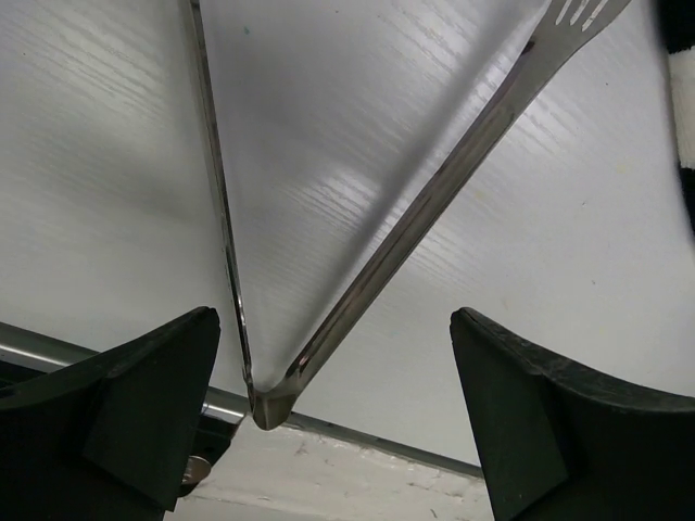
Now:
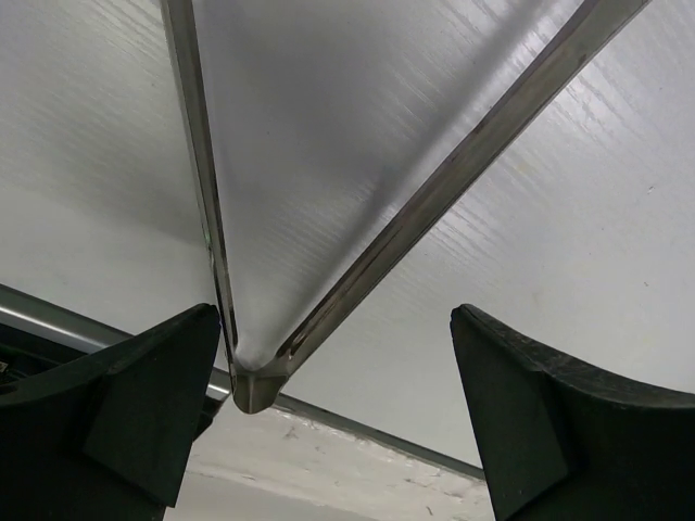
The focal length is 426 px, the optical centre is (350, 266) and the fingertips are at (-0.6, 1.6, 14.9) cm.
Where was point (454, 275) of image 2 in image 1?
[433, 289]
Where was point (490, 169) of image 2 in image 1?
[454, 201]
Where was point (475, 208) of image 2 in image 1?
[444, 233]
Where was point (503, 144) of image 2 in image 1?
[462, 181]
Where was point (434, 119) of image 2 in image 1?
[404, 164]
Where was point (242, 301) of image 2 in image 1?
[254, 327]
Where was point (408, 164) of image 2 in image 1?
[386, 203]
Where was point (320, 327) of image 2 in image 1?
[324, 345]
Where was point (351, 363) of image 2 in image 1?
[352, 376]
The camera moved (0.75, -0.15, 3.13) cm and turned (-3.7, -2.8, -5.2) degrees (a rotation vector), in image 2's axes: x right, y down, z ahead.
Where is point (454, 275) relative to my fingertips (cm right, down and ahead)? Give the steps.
In image 1: (433, 289)
Lens distortion: small
Corrected for the turn = (433, 289) rotated by (3.7, 2.8, 5.2) degrees = (453, 270)
Parallax in y = 270 - 275 = -5 px, too small to triangulate
Depth ≈ 18.5 cm
Right of the camera = (x - centre x) * depth / focal length = (454 - 350) * 18.5 / 426 = 4.5 cm
Down from the camera = (y - centre y) * depth / focal length = (275 - 266) * 18.5 / 426 = 0.4 cm
Offset = (right, down, depth) - fingertips = (4.5, 0.4, 18.5) - (-0.6, 1.6, 14.9) = (5.1, -1.2, 3.6) cm
Between the fingers? no
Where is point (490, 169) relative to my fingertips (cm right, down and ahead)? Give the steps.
In image 1: (454, 201)
Lens distortion: small
Corrected for the turn = (454, 201) rotated by (3.7, 2.8, 5.2) degrees = (485, 182)
Parallax in y = 182 - 169 = 13 px
Pixels from centre = 182 - 266 = -84 px
Depth = (focal length * move down - pixels from centre * move ahead) / parallax = (426 * (-0.15) - (-84) * 3.13) / 13 = (-63.9 - (-262.92)) / 13 = 199.02 / 13 = 15.3 cm
Right of the camera = (x - centre x) * depth / focal length = (490 - 350) * 15.3 / 426 = 5.0 cm
Down from the camera = (y - centre y) * depth / focal length = (169 - 266) * 15.3 / 426 = -3.5 cm
Offset = (right, down, depth) - fingertips = (5.0, -3.5, 15.3) - (-0.6, 1.6, 14.9) = (5.6, -5.1, 0.4) cm
Between the fingers? no
